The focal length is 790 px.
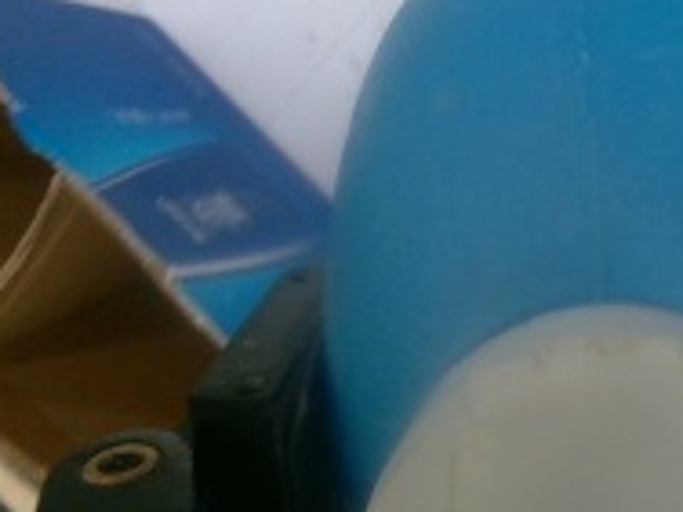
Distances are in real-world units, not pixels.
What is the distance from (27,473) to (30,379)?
4.5cm

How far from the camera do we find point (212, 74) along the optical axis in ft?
1.379

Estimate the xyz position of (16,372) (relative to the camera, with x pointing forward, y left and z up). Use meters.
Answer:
(0.329, 0.121, -0.045)

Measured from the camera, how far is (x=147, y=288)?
402 mm

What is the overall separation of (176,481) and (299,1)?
35.7cm

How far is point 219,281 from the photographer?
28.5cm

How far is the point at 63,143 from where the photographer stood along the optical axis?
284mm

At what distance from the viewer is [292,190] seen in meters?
0.384

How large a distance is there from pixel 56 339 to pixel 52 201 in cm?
9.8

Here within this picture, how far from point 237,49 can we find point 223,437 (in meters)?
0.361

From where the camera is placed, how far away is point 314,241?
0.361 m

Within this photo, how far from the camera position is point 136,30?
40.1 cm

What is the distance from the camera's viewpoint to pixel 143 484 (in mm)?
71

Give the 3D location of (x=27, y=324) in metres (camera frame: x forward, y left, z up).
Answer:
(0.332, 0.118, -0.027)

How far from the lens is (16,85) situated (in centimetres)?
29.1

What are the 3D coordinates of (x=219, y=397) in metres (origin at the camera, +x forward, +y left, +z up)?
(0.074, 0.010, -0.013)
